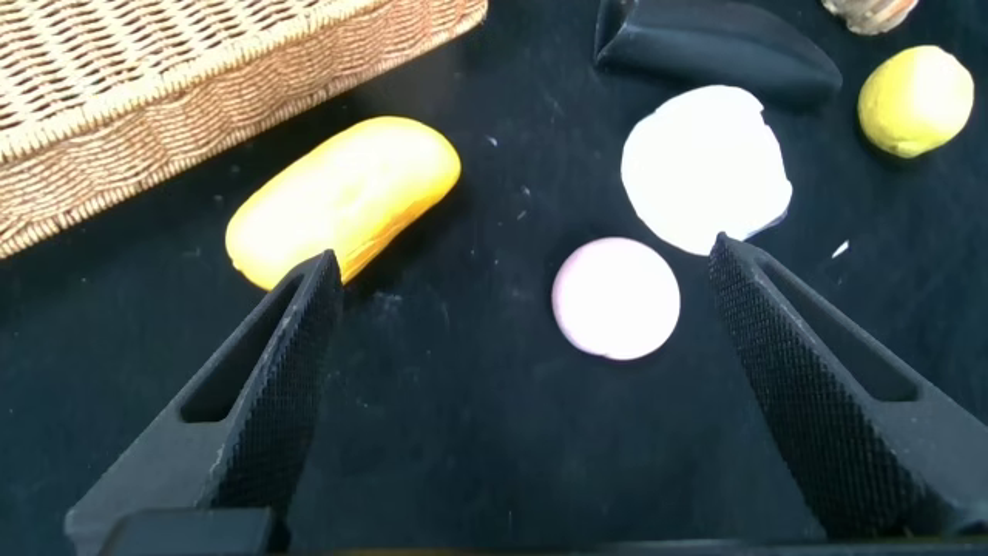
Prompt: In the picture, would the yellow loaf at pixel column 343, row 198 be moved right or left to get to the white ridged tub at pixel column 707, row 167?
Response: Right.

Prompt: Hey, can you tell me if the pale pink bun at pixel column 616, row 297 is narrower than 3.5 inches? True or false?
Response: True.

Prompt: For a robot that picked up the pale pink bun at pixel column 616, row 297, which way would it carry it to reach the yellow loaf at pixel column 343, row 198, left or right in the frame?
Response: Left.

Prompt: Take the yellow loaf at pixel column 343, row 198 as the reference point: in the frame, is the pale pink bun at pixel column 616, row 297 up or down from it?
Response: Down.

